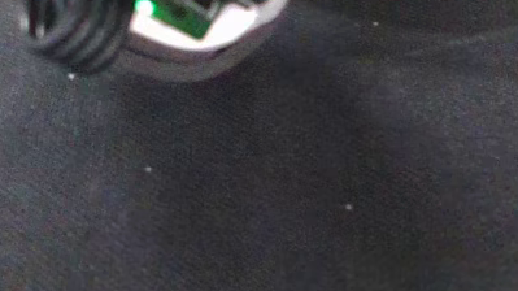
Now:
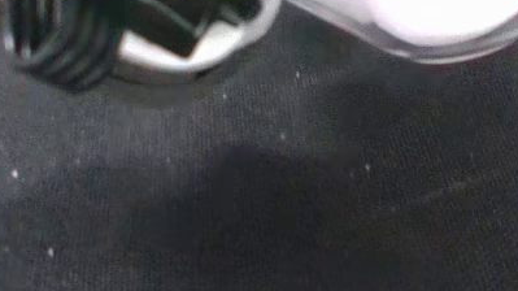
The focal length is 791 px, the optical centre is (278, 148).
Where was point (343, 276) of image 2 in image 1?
[328, 116]
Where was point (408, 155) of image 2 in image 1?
[411, 12]
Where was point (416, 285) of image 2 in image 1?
[396, 128]
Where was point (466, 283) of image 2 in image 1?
[444, 131]
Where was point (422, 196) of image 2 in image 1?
[417, 51]
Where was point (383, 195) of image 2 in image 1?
[380, 47]
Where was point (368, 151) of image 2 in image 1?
[372, 6]
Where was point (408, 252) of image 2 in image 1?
[394, 100]
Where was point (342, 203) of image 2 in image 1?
[339, 52]
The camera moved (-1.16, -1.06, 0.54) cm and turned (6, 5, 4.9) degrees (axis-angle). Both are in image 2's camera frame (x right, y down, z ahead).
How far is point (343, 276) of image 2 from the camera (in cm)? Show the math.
Same point in image 1: (328, 116)
Lens distortion: small
With the camera's turn undone = (328, 116) rotated by (-6, -5, -4.9) degrees = (260, 198)
Disparity in x = 260 - 343 = -83 px
Pixels from centre = 260 - 278 = -18 px
Depth = (focal length · move right - pixels from centre · move ahead) / disparity = (791 · (-1.16) - (-18) · 0.54) / (-83) = (-917.56 - (-9.72)) / (-83) = -907.84 / (-83) = 10.9 cm
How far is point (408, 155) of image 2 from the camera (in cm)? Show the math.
Same point in image 1: (411, 12)
Lens distortion: small
With the camera's turn undone = (411, 12) rotated by (-6, -5, -4.9) degrees = (331, 89)
Disparity in x = 331 - 408 = -77 px
Pixels from centre = 331 - 278 = 53 px
Depth = (focal length · move right - pixels from centre · move ahead) / disparity = (791 · (-1.16) - 53 · 0.54) / (-77) = (-917.56 - 28.62) / (-77) = -946.18 / (-77) = 12.3 cm
